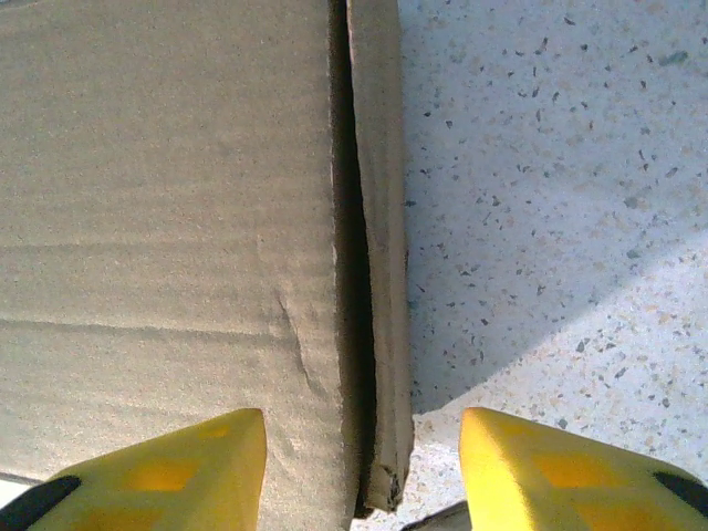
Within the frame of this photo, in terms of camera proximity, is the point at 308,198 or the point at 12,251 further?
the point at 12,251

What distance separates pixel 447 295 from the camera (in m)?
0.17

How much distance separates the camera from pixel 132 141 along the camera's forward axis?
0.18 meters

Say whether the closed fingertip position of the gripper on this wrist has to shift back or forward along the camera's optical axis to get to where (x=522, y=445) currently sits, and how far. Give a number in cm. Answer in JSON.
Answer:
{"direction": "back", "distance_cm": 2.1}

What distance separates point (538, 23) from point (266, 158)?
104 mm

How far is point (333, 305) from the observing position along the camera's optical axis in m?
0.17

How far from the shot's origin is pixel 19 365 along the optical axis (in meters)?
0.23

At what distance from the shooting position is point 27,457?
242 mm

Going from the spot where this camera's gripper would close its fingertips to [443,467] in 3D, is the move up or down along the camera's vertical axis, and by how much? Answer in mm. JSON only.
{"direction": "down", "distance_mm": 48}

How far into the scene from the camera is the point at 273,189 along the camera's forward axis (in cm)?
16.7

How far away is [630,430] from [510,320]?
5.9cm

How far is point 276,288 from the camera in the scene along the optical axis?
0.17 m

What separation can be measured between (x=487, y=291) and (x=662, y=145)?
72 mm

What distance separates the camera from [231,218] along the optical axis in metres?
0.17

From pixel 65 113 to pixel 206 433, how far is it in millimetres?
184

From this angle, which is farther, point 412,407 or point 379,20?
point 412,407

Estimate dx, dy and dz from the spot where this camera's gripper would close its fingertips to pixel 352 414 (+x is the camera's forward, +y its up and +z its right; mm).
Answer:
(70, -20, -3)

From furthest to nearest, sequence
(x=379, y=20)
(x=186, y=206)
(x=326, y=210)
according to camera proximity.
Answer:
1. (x=186, y=206)
2. (x=326, y=210)
3. (x=379, y=20)

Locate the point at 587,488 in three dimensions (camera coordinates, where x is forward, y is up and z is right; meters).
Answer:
(0.061, -0.031, 0.033)

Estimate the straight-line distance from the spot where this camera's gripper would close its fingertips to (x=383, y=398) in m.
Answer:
0.06

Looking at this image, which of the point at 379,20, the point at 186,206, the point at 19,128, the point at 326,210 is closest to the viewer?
the point at 379,20

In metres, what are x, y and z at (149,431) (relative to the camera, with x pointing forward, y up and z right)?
(0.208, -0.079, -0.100)

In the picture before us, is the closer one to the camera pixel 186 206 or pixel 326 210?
pixel 326 210

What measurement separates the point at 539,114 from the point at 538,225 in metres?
0.04

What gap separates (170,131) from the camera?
178 mm

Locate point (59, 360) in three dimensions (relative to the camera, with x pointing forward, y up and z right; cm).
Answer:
(22.1, -4.7, -15.3)

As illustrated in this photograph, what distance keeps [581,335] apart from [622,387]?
2.4 centimetres
